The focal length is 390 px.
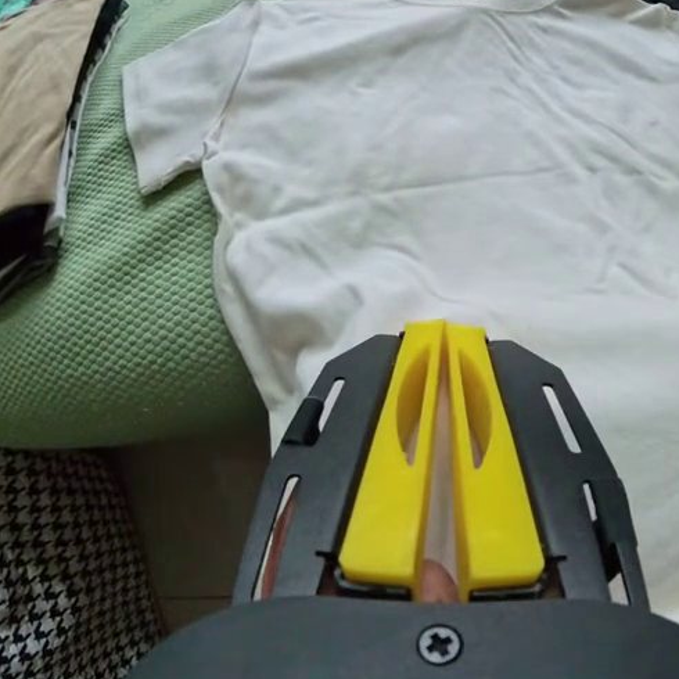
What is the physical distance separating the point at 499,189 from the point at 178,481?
62.6 cm

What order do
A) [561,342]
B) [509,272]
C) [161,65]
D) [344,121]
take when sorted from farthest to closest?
1. [161,65]
2. [344,121]
3. [509,272]
4. [561,342]

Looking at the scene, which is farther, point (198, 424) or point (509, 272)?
point (198, 424)

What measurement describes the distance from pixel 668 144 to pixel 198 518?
0.747 meters

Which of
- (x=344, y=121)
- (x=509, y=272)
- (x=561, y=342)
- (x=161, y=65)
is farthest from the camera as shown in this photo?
(x=161, y=65)

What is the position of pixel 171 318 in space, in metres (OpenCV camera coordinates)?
(-0.101, -0.013, 0.227)

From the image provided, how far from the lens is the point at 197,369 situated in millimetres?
228

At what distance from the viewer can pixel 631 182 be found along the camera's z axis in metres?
0.185

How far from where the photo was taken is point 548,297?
0.559 ft

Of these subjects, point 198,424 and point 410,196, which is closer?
point 410,196

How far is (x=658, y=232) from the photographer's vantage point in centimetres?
17.2

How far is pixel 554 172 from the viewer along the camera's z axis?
0.643 ft

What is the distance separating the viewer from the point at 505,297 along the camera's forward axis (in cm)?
17.7

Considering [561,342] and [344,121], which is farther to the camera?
[344,121]

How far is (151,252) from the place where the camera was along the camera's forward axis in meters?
0.234

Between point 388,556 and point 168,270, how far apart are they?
0.718ft

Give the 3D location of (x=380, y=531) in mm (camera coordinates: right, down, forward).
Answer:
(6, 36, 67)

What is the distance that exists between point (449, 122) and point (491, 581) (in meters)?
0.245

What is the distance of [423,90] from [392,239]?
0.118 metres

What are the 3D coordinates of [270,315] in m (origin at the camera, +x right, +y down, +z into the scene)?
(-0.035, -0.012, 0.199)

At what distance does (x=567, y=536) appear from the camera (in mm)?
57

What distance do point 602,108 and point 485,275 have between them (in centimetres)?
17.2

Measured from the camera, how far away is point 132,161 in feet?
0.831
